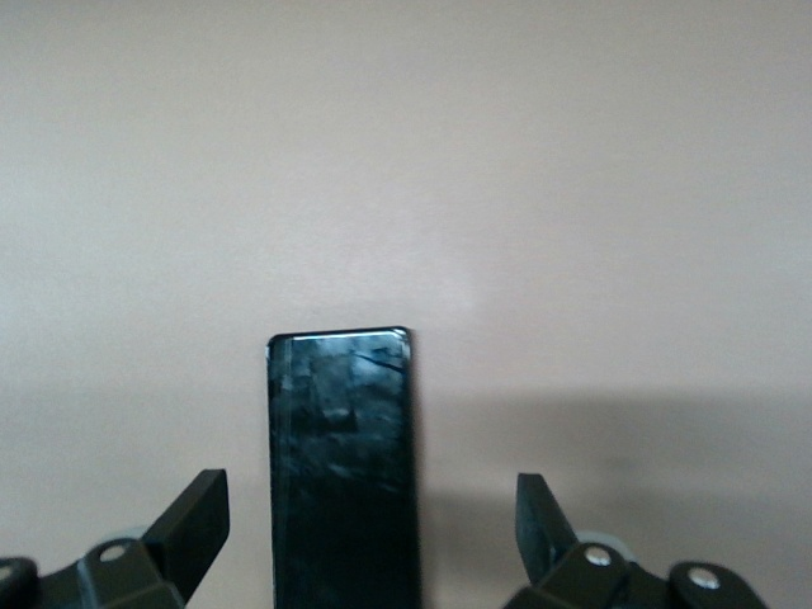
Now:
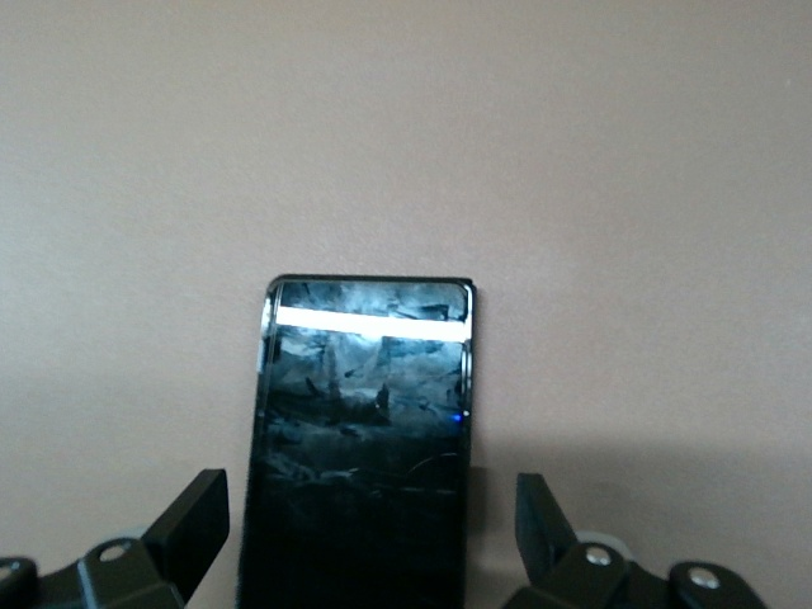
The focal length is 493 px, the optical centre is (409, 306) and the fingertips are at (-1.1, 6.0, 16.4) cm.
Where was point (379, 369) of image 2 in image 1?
[348, 392]
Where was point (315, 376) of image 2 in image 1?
[306, 403]
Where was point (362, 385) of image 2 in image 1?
[337, 407]
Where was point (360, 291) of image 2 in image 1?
[329, 342]
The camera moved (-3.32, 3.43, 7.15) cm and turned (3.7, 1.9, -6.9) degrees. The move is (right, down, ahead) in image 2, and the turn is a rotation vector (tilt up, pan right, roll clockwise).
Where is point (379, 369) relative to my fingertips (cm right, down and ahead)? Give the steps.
In image 1: (348, 392)
Lens distortion: small
Without the rotation = (348, 392) rotated by (-3.7, -1.9, 6.9) degrees = (318, 417)
Parallax in x = 318 - 379 = -61 px
Pixels from centre = 318 - 409 = -91 px
Depth = (focal length × move right - pixels from centre × move ahead) / parallax = (493 × (-3.32) - (-91) × 7.15) / (-61) = (-1636.76 - (-650.65)) / (-61) = -986.11 / (-61) = 16.2 cm
Right of the camera = (x - centre x) × depth / focal length = (379 - 409) × 16.2 / 493 = -1.0 cm
Down from the camera = (y - centre y) × depth / focal length = (369 - 306) × 16.2 / 493 = 2.1 cm
Offset = (right, down, depth) - fingertips = (-1.0, 2.1, 16.2) - (-1.1, 6.0, 16.4) = (0.1, -3.9, -0.2) cm
Between the fingers? no
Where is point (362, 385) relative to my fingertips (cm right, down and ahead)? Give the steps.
In image 1: (337, 407)
Lens distortion: small
Without the rotation = (337, 407) rotated by (-3.7, -1.9, 6.9) degrees = (305, 431)
Parallax in x = 305 - 362 = -57 px
Pixels from centre = 305 - 409 = -104 px
Depth = (focal length × move right - pixels from centre × move ahead) / parallax = (493 × (-3.32) - (-104) × 7.15) / (-57) = (-1636.76 - (-743.6)) / (-57) = -893.16 / (-57) = 15.7 cm
Right of the camera = (x - centre x) × depth / focal length = (362 - 409) × 15.7 / 493 = -1.5 cm
Down from the camera = (y - centre y) × depth / focal length = (385 - 306) × 15.7 / 493 = 2.5 cm
Offset = (right, down, depth) - fingertips = (-1.5, 2.5, 15.7) - (-1.1, 6.0, 16.4) = (-0.4, -3.5, -0.7) cm
Between the fingers? no
